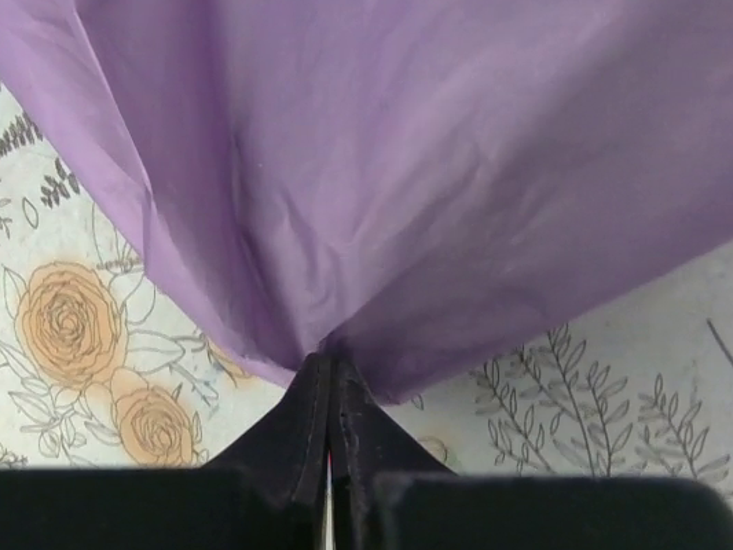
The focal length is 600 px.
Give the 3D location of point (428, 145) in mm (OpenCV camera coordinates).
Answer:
(14, -29, 137)

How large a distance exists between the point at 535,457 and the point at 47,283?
0.147 m

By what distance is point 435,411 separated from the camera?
0.484 feet

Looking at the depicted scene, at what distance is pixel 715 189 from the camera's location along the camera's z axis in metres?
0.125

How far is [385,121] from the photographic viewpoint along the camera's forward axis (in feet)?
0.459

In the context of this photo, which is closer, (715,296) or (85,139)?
(715,296)

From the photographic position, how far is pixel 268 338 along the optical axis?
153 millimetres

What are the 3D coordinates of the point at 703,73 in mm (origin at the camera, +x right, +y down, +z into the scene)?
(66, -40, 122)

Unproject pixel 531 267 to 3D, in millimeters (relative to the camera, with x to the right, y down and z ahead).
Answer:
(37, -2, 136)

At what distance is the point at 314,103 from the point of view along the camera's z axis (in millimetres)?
145

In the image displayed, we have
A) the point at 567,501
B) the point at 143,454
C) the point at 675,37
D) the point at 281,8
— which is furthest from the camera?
the point at 143,454

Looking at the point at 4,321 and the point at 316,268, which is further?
the point at 4,321

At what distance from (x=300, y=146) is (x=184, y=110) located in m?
0.032

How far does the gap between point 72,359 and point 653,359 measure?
0.159 metres

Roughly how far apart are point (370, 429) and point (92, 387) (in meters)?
0.117

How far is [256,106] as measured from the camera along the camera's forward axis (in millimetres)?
149

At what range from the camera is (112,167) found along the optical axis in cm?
15.8

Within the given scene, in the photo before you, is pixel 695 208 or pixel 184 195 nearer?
pixel 695 208

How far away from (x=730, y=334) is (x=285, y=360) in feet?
0.332

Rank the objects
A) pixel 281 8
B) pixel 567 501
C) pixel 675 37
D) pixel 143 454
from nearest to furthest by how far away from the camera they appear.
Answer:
1. pixel 567 501
2. pixel 675 37
3. pixel 281 8
4. pixel 143 454

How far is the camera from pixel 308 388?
0.117 metres

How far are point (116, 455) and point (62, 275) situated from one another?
5.7 cm

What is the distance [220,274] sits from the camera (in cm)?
15.2
